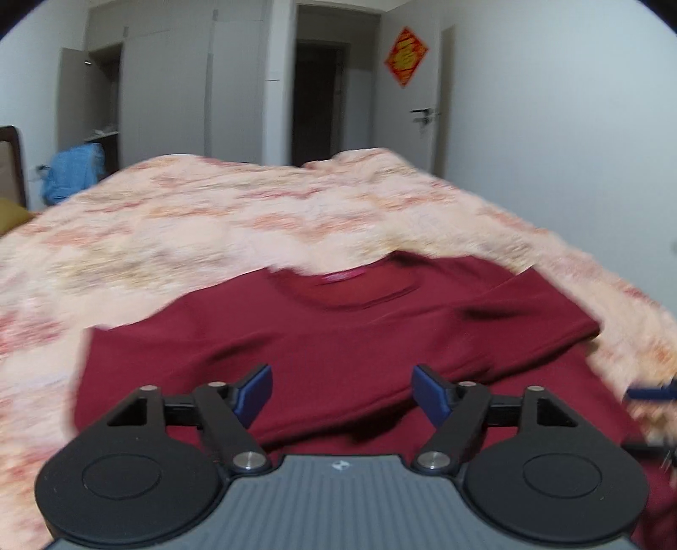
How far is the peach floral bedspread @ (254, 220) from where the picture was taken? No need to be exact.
Approximately 60 cm.
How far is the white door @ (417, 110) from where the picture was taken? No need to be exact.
Approximately 198 cm.
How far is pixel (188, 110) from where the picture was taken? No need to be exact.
Approximately 205 cm.
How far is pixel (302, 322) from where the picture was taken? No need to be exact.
Approximately 29 cm.
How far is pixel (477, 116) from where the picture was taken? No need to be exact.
Approximately 190 cm.
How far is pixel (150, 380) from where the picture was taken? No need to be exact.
Approximately 20 cm.
